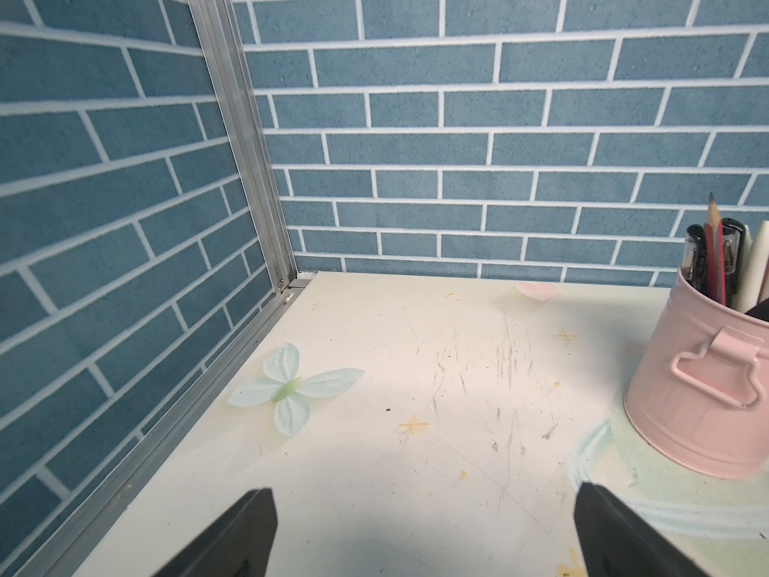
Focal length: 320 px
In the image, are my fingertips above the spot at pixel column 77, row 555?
Yes.
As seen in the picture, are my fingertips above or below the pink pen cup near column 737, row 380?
The fingertips appear below the pink pen cup near column 737, row 380 in the picture.
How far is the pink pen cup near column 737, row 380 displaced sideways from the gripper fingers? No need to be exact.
It's 18 cm to the right.
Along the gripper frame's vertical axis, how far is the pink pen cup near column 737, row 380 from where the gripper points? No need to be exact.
Move the gripper 3 cm down.
